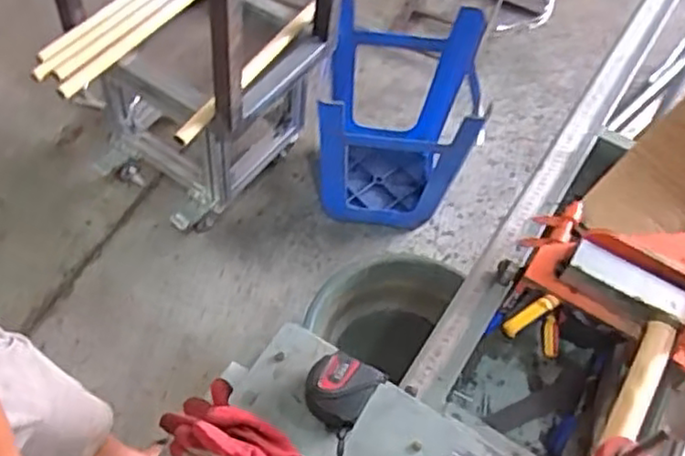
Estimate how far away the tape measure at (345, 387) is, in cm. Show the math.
Edge pixels: (372, 366), (326, 429)
Real size ≈ 7.2 cm
Apparent size = √((372 − 326)² + (429 − 366)²) = 78 px
Focal length ≈ 690 px
Distance from the camera = focal length × real size / apparent size = 690 × 7.2 / 78 = 63.7 cm
